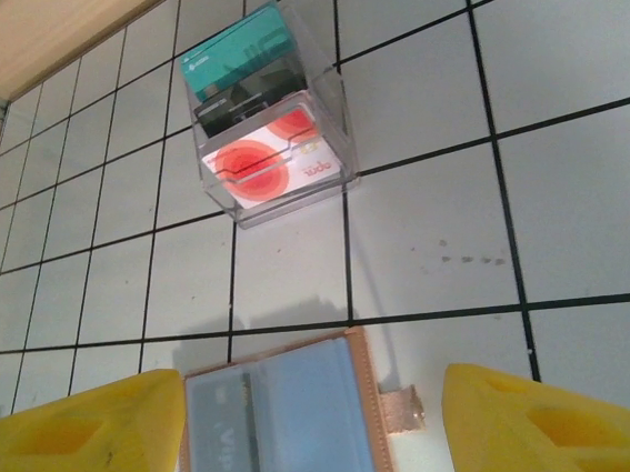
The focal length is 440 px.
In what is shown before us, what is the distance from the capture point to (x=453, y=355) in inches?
9.48

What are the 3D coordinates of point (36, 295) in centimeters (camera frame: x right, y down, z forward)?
(-31.9, 6.9, 48.9)

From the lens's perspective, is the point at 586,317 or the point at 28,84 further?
the point at 28,84

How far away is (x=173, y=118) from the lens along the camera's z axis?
0.438 m

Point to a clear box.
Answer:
[337,124]

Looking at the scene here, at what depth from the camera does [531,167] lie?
0.245 meters

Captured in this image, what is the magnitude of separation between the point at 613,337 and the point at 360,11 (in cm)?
28.2

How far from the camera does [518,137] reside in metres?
0.254

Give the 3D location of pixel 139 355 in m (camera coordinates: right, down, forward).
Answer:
(-0.150, 0.103, 0.371)

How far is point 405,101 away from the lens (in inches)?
11.81

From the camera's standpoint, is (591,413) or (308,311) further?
(308,311)

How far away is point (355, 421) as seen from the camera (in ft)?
0.826

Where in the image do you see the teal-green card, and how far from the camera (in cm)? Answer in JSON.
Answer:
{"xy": [237, 52], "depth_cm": 30.9}

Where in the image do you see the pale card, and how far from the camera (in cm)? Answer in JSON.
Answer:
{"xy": [268, 163], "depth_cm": 30.4}

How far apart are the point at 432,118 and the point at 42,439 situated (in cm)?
27.1

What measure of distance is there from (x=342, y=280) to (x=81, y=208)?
350 millimetres

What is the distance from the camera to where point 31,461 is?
0.058 metres

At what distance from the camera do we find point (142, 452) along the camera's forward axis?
0.073m

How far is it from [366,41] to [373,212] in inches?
5.48

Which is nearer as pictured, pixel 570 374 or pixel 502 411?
pixel 502 411
